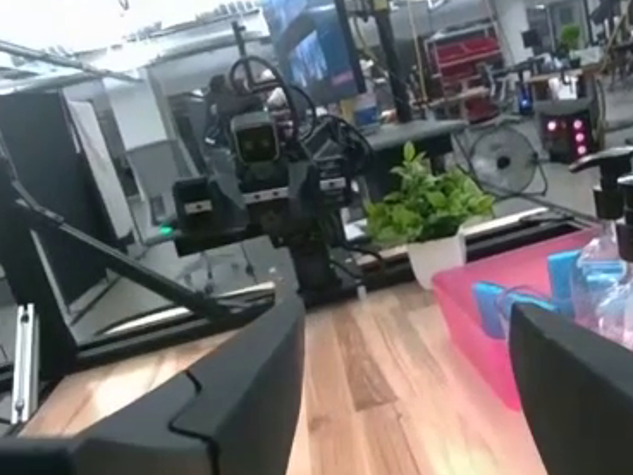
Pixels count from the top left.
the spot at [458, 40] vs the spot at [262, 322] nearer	the spot at [262, 322]
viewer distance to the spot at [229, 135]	58.4 centimeters
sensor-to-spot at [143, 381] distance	52.8 centimeters
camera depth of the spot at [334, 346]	51.4 centimeters
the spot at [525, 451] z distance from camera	34.5 centimeters
